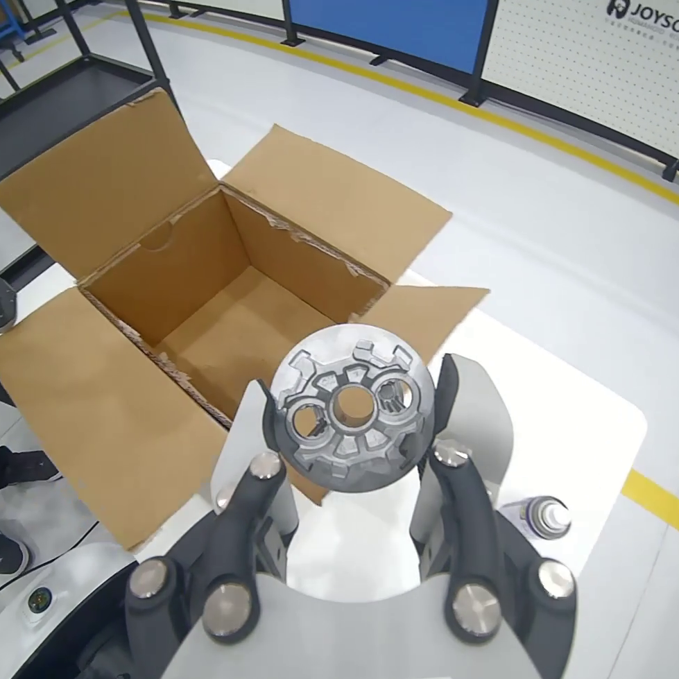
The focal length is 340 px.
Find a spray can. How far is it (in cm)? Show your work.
Location: (539, 517)
Opposite edges: (535, 496), (535, 538)
Apparent size = 538 - 496 = 42 px
Physical size: about 4.0 cm
Depth = focal length * physical size / apparent size = 340 * 4.0 / 42 = 32.4 cm
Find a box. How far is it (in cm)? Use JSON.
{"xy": [200, 278], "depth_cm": 52.9}
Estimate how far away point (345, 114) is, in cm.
194.1
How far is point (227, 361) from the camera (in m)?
0.51
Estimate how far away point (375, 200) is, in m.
0.41
